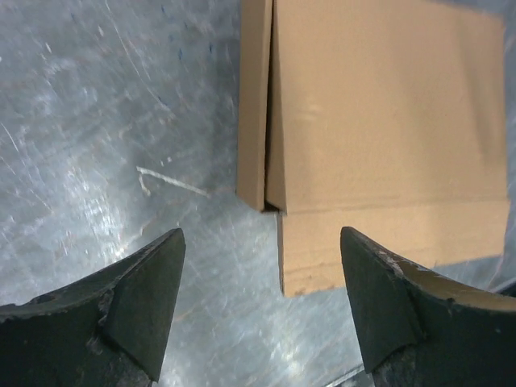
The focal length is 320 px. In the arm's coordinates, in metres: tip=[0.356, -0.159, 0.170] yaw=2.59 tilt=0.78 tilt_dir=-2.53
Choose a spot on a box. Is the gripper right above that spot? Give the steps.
Box: pixel (372, 106)
Where the gripper would land: (199, 186)
Offset right in the image ≈ 0.120 m
Offset up in the image ≈ 0.067 m
Image right, in the arm's axes = (cos(yaw), sin(yaw)) = (cos(2.59), sin(2.59)) = (-0.852, 0.524)
Image up, in the arm's axes = (-sin(yaw), cos(yaw)) = (-0.524, -0.852)
Move = offset right × image right + offset up × image up = 0.120 × (-0.852, 0.524) + 0.067 × (-0.524, -0.852) = (-0.137, 0.006) m
Goal = tip + move = (0.356, -0.159) + (-0.137, 0.006) = (0.219, -0.153) m
Distance to move = √((-0.137)² + 0.006²) = 0.137 m
Lined up (within 0.02 m)? 0.137 ≥ 0.02, so no
